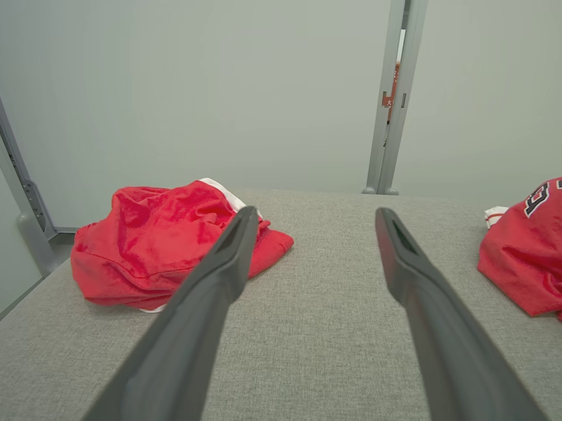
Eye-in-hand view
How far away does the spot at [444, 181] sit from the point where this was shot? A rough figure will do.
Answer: 76 cm
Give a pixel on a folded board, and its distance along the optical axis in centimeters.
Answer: no folded board visible
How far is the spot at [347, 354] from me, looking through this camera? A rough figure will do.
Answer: 22 cm
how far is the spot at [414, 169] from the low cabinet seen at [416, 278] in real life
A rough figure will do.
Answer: not in this picture
